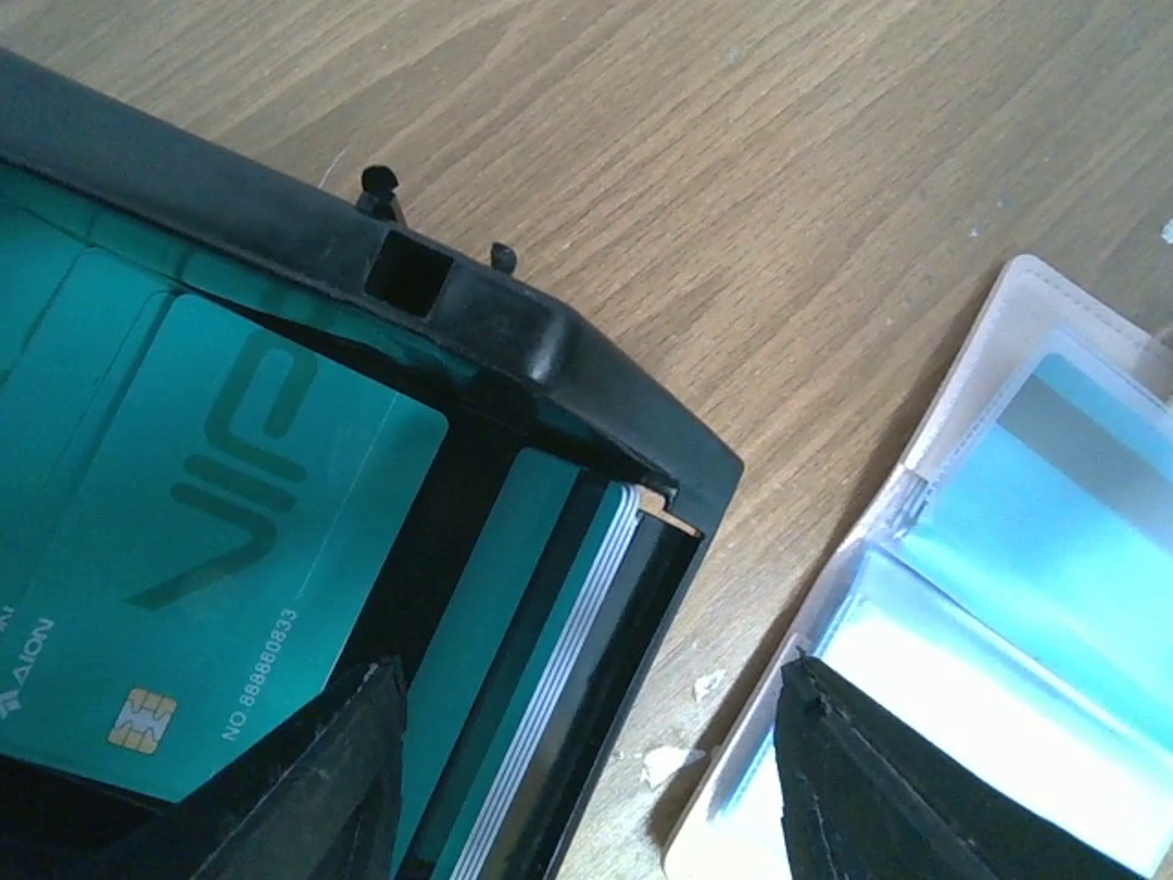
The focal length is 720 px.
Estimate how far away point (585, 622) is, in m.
0.100
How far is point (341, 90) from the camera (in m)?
0.146
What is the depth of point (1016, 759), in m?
0.159
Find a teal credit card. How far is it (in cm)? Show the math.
Pixel: (217, 484)
Endpoints: (45, 764), (256, 326)
Span in pixels = sqrt((256 - 45)^2 + (764 - 326)^2) = 486 px
Real span: about 8.8 cm
Distance from the camera = focal length * real span / span in pixels = 720 * 8.8 / 486 = 13.0 cm
